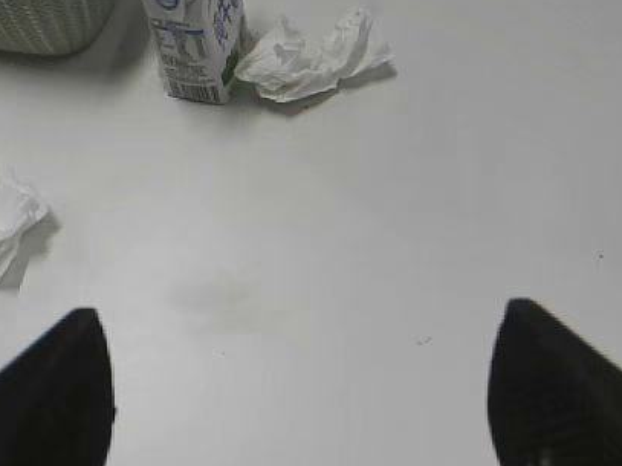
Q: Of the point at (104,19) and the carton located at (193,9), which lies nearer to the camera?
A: The closer one is the carton located at (193,9).
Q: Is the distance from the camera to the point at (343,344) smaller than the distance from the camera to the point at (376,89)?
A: yes
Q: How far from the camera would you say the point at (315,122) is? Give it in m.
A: Approximately 0.476 metres.
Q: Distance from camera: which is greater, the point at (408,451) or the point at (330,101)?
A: My answer is the point at (330,101).
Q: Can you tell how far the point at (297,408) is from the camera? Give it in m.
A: It's about 0.404 metres away.
